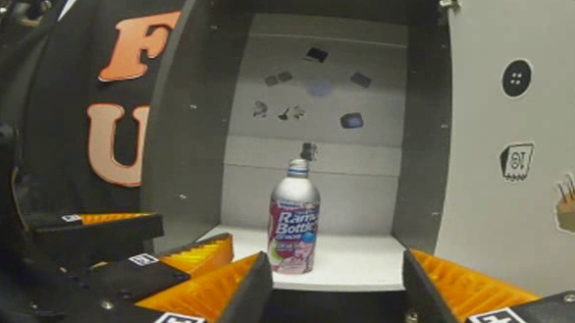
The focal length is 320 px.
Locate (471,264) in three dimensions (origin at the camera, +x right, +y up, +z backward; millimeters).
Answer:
(182, -126, -264)

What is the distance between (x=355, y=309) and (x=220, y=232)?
0.371 meters

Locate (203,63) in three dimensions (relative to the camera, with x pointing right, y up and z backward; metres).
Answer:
(-0.136, 0.171, -0.457)

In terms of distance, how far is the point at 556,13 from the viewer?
0.466 feet

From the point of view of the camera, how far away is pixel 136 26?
2.966 feet

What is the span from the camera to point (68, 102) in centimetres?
86.6

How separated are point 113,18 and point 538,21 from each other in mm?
1227

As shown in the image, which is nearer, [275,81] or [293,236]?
[293,236]

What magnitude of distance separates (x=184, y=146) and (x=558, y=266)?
465 millimetres

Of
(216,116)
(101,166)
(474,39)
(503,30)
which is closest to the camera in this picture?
(503,30)

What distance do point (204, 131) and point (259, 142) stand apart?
0.172 meters

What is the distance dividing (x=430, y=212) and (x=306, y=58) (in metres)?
0.459

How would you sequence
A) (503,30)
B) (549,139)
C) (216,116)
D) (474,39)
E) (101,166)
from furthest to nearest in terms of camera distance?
1. (101,166)
2. (216,116)
3. (474,39)
4. (503,30)
5. (549,139)

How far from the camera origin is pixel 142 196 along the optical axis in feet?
1.173

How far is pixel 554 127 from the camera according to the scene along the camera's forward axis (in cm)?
16.2

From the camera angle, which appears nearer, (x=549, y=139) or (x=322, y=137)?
(x=549, y=139)

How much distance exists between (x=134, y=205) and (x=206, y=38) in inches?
26.74

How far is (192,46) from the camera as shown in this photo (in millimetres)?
402

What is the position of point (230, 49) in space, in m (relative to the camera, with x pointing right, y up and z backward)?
(-0.119, 0.246, -0.573)

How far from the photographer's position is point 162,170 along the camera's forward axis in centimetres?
38.4

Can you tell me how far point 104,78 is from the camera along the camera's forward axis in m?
0.886

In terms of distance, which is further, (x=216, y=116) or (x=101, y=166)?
(x=101, y=166)

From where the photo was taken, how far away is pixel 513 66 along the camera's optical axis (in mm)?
212
